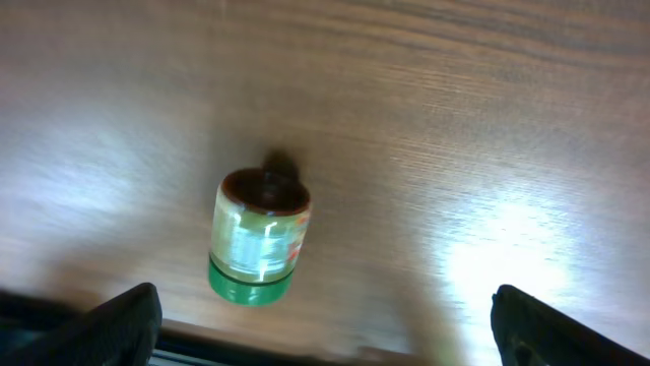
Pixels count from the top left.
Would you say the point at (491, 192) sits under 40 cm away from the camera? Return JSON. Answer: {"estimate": true}
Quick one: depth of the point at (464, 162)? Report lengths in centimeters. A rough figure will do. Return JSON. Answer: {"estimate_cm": 24}
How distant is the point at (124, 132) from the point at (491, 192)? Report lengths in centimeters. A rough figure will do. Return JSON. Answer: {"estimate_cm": 29}
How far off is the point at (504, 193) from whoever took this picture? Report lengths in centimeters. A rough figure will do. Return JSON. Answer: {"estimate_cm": 25}
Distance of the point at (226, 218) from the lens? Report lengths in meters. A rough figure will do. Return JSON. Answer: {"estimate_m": 0.21}
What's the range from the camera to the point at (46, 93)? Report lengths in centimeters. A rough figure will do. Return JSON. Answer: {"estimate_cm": 26}
